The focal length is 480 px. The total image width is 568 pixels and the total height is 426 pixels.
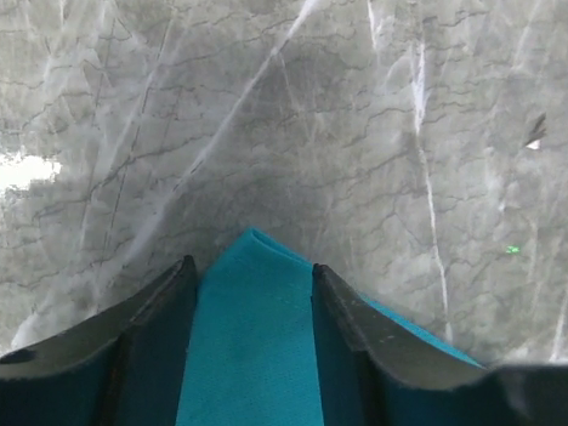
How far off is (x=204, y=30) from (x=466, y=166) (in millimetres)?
111

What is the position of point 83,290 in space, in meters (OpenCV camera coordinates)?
(-0.061, 0.024, 0.142)

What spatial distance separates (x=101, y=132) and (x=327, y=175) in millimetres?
75

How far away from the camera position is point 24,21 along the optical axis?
128 millimetres

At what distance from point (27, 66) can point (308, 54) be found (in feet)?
0.280

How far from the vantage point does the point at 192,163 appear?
0.489 feet

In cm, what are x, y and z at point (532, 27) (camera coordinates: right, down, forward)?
(9.9, -7.4, 19.0)

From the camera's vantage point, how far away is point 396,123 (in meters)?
0.173

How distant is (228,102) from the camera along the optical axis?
0.494 ft

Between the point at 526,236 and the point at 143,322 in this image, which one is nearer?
the point at 143,322

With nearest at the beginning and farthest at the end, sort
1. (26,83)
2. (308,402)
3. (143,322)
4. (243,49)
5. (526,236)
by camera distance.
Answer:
(143,322) < (26,83) < (243,49) < (308,402) < (526,236)

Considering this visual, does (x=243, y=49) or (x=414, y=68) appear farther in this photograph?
(x=414, y=68)

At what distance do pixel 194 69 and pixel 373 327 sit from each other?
0.096 m

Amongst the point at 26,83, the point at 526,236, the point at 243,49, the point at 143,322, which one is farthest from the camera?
the point at 526,236

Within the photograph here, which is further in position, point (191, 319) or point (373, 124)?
point (373, 124)

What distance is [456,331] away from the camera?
19.6 centimetres

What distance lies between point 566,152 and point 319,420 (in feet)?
0.498

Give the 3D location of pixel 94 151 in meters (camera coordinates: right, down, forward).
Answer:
(-0.056, -0.018, 0.138)

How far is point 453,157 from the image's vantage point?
184mm

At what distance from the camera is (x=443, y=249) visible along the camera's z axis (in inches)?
7.42

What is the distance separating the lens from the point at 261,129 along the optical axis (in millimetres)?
156

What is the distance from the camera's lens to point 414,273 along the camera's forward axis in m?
0.185

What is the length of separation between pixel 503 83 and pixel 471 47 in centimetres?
2.0
